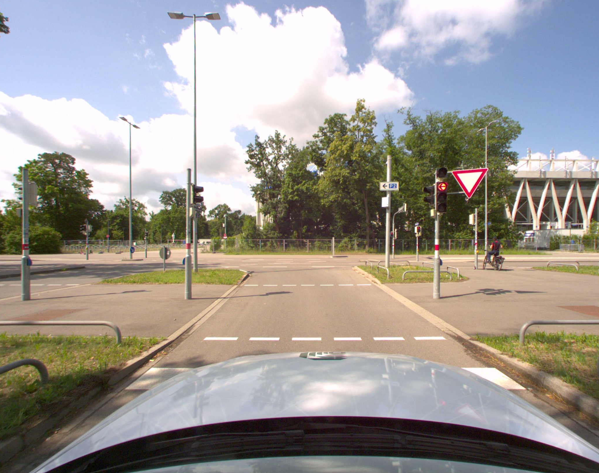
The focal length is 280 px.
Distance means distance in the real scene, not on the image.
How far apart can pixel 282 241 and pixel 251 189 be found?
9.09 meters

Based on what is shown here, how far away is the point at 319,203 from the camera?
152 feet

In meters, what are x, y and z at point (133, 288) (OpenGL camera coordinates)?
(-5.48, -1.72, -9.77)

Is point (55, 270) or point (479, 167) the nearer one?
point (479, 167)

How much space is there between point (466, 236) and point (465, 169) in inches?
1573

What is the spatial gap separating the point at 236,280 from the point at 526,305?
9193 mm

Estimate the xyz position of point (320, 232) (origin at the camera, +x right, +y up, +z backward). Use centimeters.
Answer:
(385, 69, -5047)

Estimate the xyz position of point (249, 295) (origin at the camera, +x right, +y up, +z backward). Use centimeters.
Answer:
(-144, -172, -832)

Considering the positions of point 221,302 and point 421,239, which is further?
point 421,239

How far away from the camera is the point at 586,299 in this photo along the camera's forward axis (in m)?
6.70

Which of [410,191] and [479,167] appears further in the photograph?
[410,191]

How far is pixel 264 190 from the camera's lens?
143ft

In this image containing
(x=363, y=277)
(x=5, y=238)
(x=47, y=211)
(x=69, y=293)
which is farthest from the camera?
(x=47, y=211)

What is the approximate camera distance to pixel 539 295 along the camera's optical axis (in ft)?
24.0

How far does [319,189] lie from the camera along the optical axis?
42.9 m

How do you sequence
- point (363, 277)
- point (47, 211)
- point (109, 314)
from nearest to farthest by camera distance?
point (109, 314)
point (363, 277)
point (47, 211)

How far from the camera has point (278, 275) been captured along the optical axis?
519 inches

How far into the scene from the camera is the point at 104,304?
285 inches

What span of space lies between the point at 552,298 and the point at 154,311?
9.83 m

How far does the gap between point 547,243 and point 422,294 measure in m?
61.8

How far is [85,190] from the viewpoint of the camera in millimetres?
72113

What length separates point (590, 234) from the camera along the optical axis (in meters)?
46.5

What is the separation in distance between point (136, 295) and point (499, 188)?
52.6m
